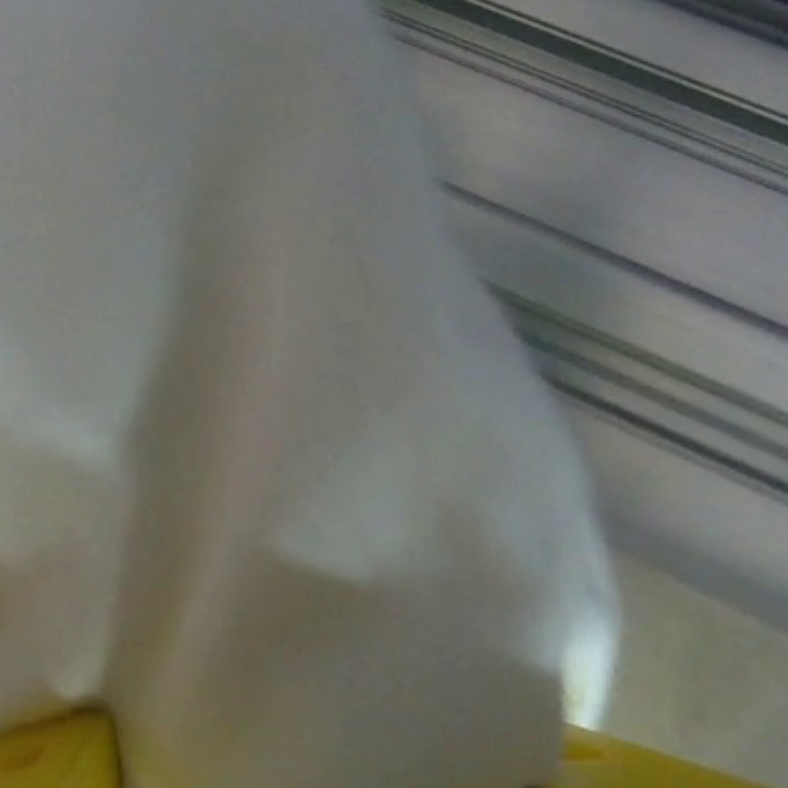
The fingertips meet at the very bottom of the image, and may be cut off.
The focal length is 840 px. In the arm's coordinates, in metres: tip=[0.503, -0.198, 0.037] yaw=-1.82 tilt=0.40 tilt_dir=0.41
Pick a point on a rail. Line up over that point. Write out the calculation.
Rail: at (706, 287)
Going straight down, the gripper lands at: (287, 753)
Gap right in the picture ≈ 0.045 m
Gap up in the picture ≈ 0.051 m
Picture right, in the arm's axes = (cos(yaw), sin(yaw)) = (cos(-1.82), sin(-1.82)) = (-0.247, -0.969)
Picture up, in the arm's axes = (-sin(yaw), cos(yaw)) = (0.969, -0.247)
Move = gap right × picture right + gap up × picture up = 0.045 × (-0.247, -0.969) + 0.051 × (0.969, -0.247) = (0.038, -0.056) m
Goal = tip + move = (0.503, -0.198) + (0.038, -0.056) = (0.541, -0.254) m
Length of the move = √(0.038² + (-0.056)²) = 0.068 m
Lined up to begin with (within 0.02 m)? 0.068 ≥ 0.02, so no
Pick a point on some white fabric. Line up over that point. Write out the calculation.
White fabric: at (73, 352)
Going straight down, the gripper lands at: (287, 753)
Gap right in the picture ≈ -0.031 m
Gap up in the picture ≈ 0.044 m
Picture right, in the arm's axes = (cos(yaw), sin(yaw)) = (cos(-1.82), sin(-1.82)) = (-0.247, -0.969)
Picture up, in the arm's axes = (-sin(yaw), cos(yaw)) = (0.969, -0.247)
Move = gap right × picture right + gap up × picture up = -0.031 × (-0.247, -0.969) + 0.044 × (0.969, -0.247) = (0.050, 0.019) m
Goal = tip + move = (0.503, -0.198) + (0.050, 0.019) = (0.553, -0.179) m
Length of the move = √(0.050² + 0.019²) = 0.053 m
Lined up to begin with (within 0.02 m)? 0.053 ≥ 0.02, so no
